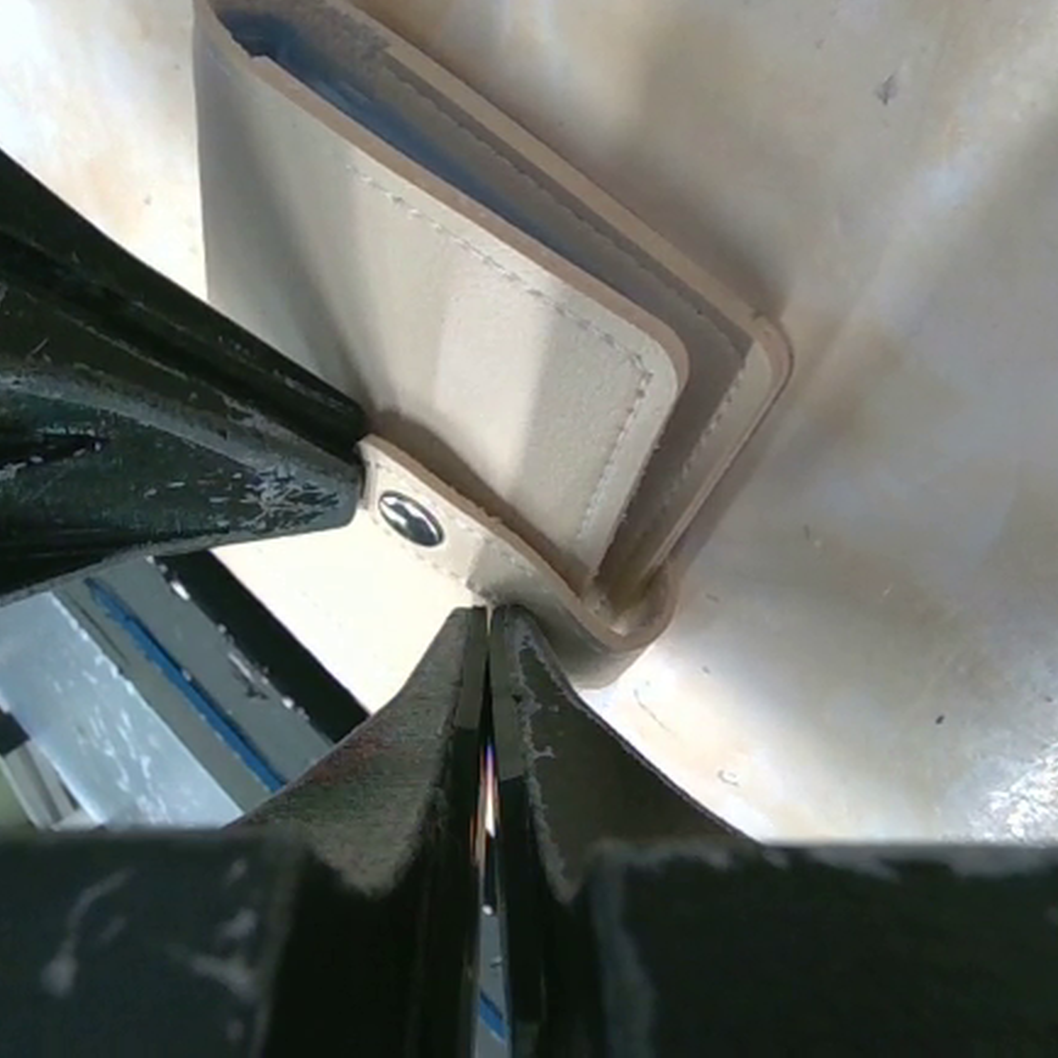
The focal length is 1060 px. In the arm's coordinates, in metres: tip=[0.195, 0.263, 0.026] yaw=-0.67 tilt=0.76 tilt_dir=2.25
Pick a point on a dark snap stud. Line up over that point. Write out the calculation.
Dark snap stud: pixel (410, 520)
Where the gripper would land: (561, 569)
Gap right in the image ~ -0.011 m
Gap up in the image ~ 0.016 m
Image right, in the arm's axes = (cos(yaw), sin(yaw)) = (cos(-0.67), sin(-0.67)) = (0.784, -0.621)
Image up, in the arm's axes = (-sin(yaw), cos(yaw)) = (0.621, 0.784)
Move = gap right * image right + gap up * image up = -0.011 * (0.784, -0.621) + 0.016 * (0.621, 0.784) = (0.001, 0.019) m
New position = tip + move = (0.195, 0.263) + (0.001, 0.019) = (0.196, 0.282) m
Distance to move = sqrt(0.001**2 + 0.019**2) = 0.019 m
Already lined up (within 0.02 m)? 0.019 < 0.02, so yes
